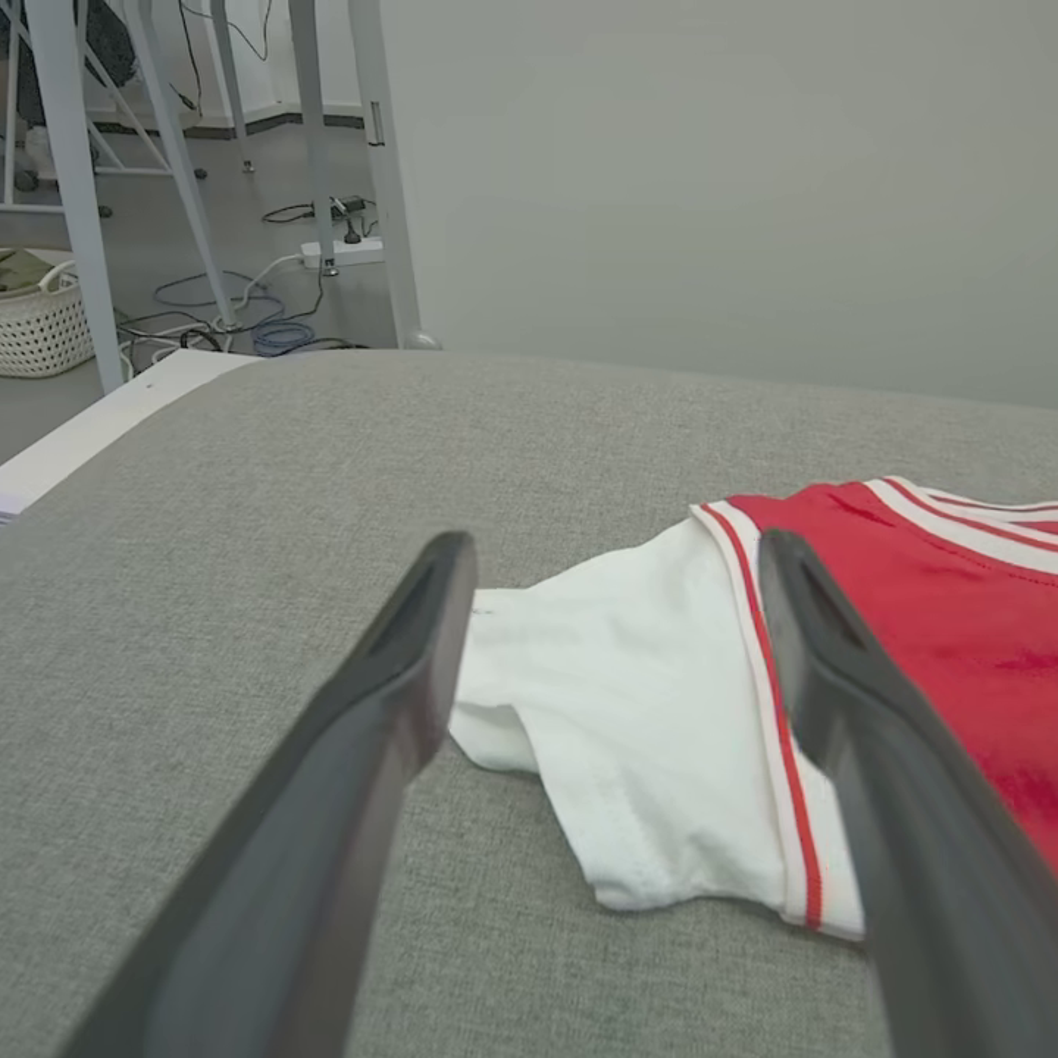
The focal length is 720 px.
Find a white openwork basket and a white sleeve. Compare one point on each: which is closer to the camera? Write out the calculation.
White openwork basket: pixel (12, 332), depth ≈ 110.7 cm
White sleeve: pixel (607, 685), depth ≈ 22.9 cm
Comparison: 22.9 < 110.7
Answer: white sleeve
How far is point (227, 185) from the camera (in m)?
2.169
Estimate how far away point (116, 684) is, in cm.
23.8
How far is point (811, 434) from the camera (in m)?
0.366
